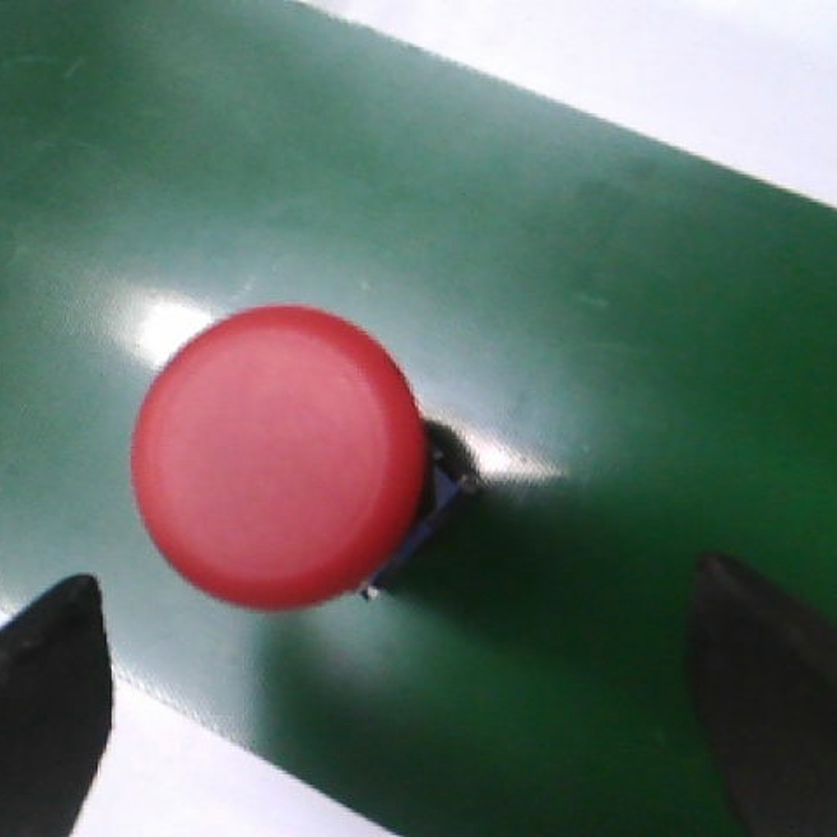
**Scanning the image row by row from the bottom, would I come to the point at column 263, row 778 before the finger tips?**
Yes

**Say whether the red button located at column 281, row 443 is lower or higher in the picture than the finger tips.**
Higher

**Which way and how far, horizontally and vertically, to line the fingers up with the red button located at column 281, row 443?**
Left: 1 cm, up: 4 cm

